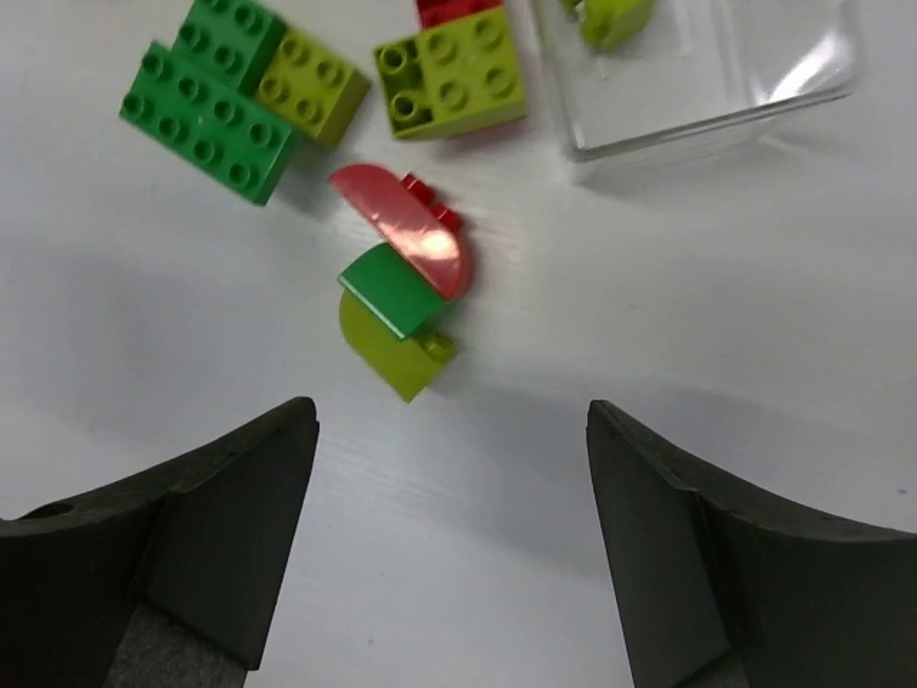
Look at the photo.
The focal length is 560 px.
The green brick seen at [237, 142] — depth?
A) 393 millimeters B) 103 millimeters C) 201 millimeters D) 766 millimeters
C) 201 millimeters
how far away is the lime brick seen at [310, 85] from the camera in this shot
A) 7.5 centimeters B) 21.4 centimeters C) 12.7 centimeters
B) 21.4 centimeters
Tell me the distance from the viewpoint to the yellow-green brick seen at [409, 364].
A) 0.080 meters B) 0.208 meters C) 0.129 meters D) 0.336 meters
B) 0.208 meters
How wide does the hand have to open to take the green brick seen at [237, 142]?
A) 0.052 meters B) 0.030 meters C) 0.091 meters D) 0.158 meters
B) 0.030 meters
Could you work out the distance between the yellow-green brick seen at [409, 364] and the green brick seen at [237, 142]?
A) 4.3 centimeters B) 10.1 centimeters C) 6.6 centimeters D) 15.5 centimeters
B) 10.1 centimeters
